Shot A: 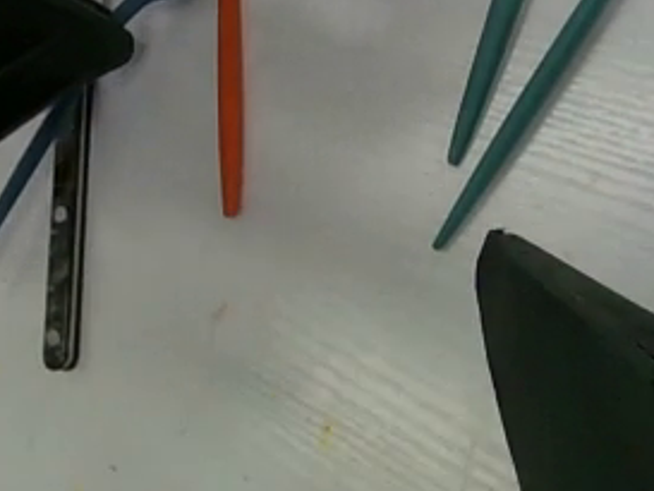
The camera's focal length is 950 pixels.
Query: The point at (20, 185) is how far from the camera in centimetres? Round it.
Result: The point at (20, 185) sits about 37 cm away.
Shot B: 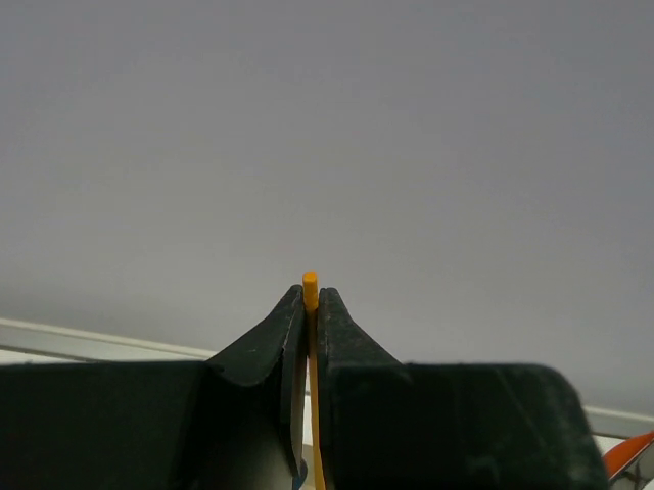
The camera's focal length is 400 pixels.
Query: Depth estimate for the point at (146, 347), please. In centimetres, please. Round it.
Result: Looks like 43 cm.
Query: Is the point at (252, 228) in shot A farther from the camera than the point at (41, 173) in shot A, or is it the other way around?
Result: Probably the point at (41, 173) in shot A.
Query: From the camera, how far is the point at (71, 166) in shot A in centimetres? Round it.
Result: 35 cm from the camera.
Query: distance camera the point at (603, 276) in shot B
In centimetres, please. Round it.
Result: I'd estimate 40 cm.
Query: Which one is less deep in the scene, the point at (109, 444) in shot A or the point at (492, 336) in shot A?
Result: The point at (492, 336) in shot A, it seems.
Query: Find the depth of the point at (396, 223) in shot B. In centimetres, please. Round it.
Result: I'd say 36 cm.
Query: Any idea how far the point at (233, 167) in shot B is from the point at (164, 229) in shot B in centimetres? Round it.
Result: 10 cm or so.
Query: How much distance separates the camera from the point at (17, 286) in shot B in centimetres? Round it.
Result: Its depth is about 41 cm.
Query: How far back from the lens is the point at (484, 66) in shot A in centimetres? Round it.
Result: Looks like 27 cm.
